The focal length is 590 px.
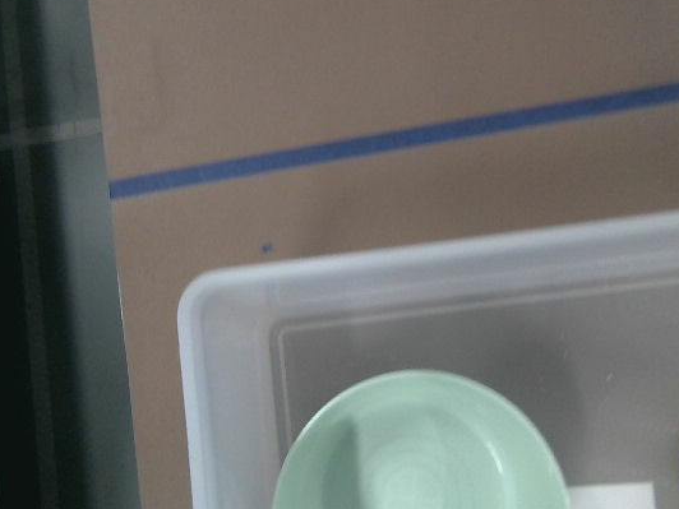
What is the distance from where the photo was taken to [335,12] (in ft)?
1.056

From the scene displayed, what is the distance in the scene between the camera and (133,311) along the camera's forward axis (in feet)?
1.011

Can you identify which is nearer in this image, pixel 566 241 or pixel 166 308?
pixel 566 241

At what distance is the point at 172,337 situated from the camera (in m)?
0.304

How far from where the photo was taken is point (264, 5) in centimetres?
32.5

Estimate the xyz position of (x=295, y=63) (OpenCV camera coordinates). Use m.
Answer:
(-0.023, -0.102, 0.320)

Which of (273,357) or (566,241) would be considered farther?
(273,357)

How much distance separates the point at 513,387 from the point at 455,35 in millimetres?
184

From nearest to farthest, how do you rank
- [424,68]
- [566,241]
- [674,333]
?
[566,241]
[674,333]
[424,68]

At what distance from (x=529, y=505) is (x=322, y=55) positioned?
0.809 ft

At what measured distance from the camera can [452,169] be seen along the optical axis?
1.004ft

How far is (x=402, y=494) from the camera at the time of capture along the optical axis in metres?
0.284

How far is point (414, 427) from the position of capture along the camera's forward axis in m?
0.285

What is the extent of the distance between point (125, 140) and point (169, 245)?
63 mm

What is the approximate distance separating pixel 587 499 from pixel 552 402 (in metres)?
0.047

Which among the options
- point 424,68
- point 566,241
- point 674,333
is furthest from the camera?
point 424,68

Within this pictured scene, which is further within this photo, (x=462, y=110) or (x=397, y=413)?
(x=462, y=110)

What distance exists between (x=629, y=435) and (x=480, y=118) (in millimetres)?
172

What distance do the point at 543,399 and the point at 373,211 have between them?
12.5 cm

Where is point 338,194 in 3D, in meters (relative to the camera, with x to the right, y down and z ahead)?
(0.000, -0.031, 0.309)

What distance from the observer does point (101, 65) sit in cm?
32.9

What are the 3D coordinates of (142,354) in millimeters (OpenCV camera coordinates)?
(-101, 51, 304)

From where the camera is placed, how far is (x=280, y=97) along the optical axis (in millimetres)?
318
